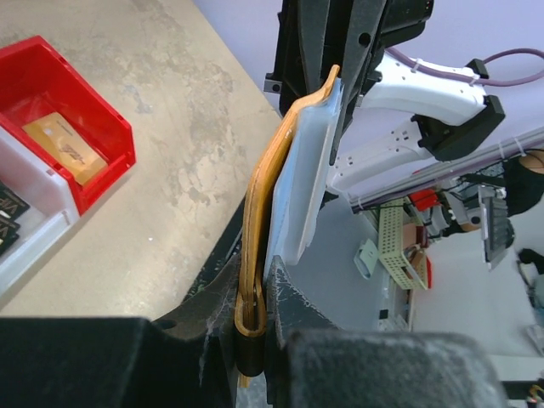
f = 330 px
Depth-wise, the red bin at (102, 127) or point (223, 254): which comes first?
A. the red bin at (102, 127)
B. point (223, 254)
A
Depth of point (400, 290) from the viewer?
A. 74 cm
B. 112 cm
B
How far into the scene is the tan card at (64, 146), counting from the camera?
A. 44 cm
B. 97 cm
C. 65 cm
A
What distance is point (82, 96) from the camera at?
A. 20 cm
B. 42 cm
B
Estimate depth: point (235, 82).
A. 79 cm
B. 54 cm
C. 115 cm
A
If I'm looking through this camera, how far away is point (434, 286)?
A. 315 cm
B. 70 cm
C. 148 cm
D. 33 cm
A
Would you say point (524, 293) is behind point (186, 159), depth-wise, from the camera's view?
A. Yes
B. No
A
